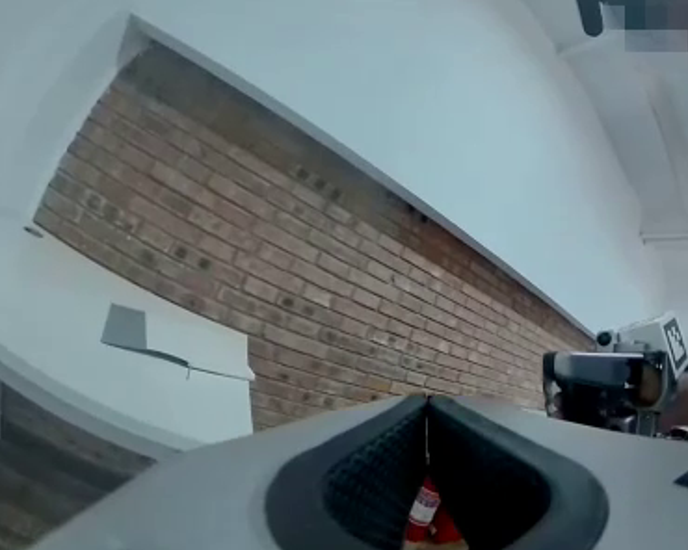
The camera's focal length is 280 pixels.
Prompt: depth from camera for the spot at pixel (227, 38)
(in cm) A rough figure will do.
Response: About 70 cm.

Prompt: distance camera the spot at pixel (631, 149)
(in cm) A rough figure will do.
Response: About 150 cm.

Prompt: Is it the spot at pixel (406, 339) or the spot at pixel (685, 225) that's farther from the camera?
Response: The spot at pixel (685, 225).

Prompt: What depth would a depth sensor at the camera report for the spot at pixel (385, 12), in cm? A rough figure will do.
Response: About 84 cm.

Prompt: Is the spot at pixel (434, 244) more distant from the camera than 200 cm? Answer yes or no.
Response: No.

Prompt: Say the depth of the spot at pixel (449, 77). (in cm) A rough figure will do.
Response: About 96 cm.

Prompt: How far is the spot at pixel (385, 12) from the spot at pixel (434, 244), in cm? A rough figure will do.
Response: About 100 cm.

